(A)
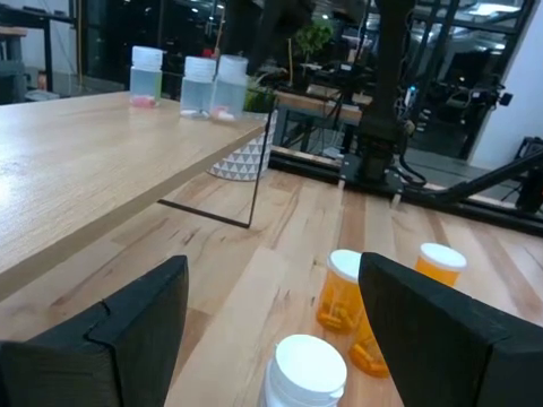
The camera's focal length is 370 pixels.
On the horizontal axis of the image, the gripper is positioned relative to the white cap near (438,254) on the left.
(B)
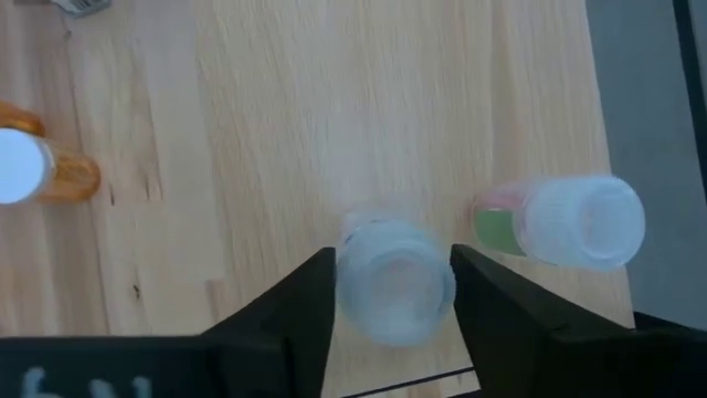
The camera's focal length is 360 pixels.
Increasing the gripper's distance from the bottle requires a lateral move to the right.
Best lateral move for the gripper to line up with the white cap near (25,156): left.
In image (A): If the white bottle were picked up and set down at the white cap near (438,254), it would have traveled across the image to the right.
